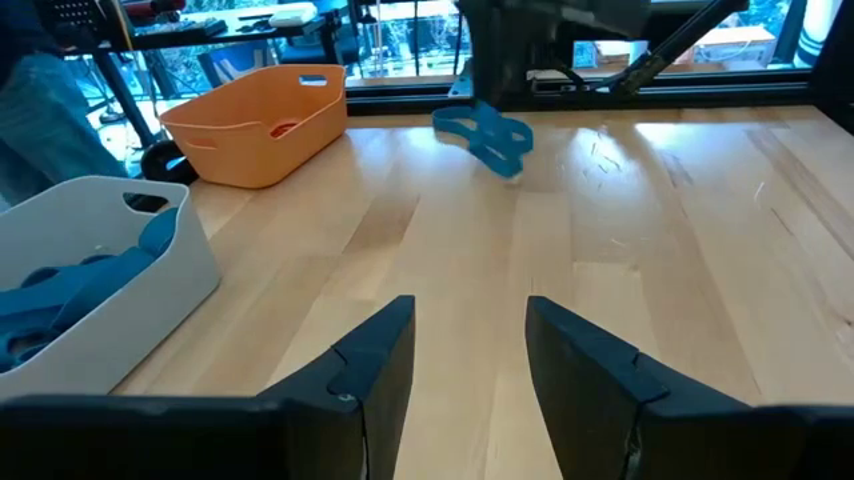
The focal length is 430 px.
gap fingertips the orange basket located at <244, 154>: 40 cm
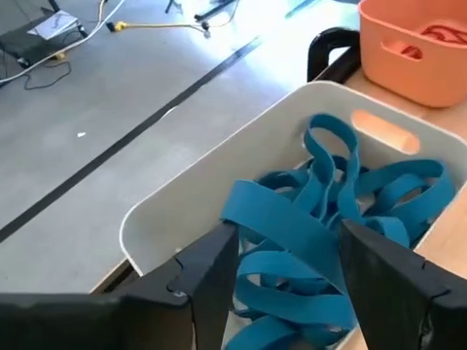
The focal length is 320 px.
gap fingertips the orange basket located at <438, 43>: 27 cm
